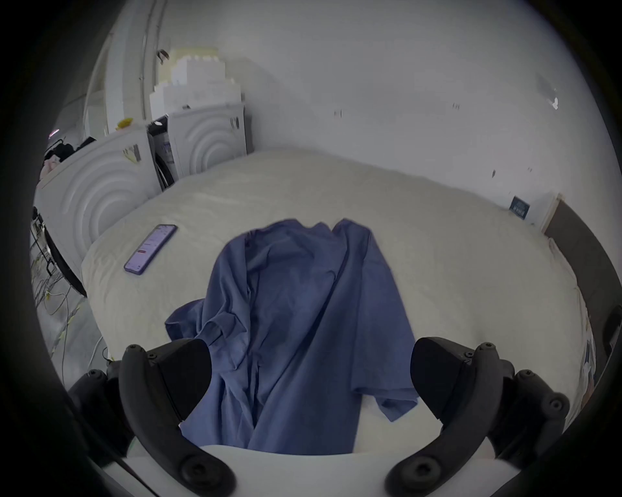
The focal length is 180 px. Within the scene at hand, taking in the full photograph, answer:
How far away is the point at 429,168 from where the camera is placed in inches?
32.98

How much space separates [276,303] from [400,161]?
1027 mm

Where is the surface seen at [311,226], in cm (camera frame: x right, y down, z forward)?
(0.0, -5.0, 40.3)

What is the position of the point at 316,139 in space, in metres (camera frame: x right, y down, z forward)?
(0.027, -0.682, 1.015)

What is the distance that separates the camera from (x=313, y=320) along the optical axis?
0.754 feet

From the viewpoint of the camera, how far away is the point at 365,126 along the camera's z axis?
85.4 cm

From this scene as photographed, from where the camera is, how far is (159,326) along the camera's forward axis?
210 millimetres

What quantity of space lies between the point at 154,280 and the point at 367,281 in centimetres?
40.0

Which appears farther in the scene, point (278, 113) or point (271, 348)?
point (278, 113)

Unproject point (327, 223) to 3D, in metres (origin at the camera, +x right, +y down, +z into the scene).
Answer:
(0.035, -0.058, 0.412)

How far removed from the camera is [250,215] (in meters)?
0.430

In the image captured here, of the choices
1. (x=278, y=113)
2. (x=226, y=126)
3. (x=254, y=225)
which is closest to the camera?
(x=254, y=225)

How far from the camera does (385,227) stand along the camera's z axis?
414mm

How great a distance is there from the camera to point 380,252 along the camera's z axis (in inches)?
13.31

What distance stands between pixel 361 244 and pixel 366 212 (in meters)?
0.156

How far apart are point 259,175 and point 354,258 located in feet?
1.665

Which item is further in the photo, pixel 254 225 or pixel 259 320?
pixel 254 225

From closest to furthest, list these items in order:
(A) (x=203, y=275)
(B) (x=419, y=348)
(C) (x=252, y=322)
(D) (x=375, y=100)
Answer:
1. (B) (x=419, y=348)
2. (C) (x=252, y=322)
3. (A) (x=203, y=275)
4. (D) (x=375, y=100)

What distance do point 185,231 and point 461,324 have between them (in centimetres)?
60.9

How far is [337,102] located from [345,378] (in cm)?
118.2

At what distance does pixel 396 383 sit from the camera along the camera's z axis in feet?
0.534

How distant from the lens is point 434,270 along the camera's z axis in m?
0.318

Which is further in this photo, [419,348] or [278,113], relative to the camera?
[278,113]
